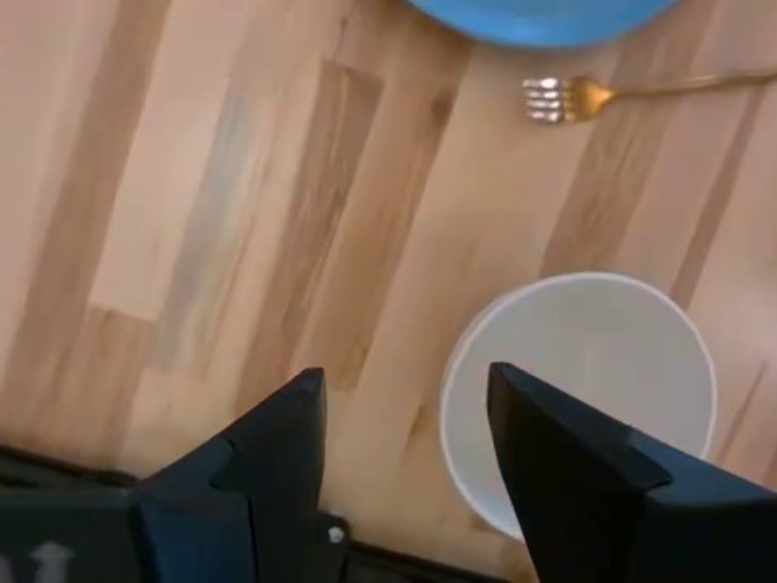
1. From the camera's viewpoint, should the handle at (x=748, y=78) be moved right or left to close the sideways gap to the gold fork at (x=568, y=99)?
Left.
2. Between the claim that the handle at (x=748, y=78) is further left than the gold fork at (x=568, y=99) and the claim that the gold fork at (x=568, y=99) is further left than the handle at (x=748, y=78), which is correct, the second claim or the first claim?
The second claim.
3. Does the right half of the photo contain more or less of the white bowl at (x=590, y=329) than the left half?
More.
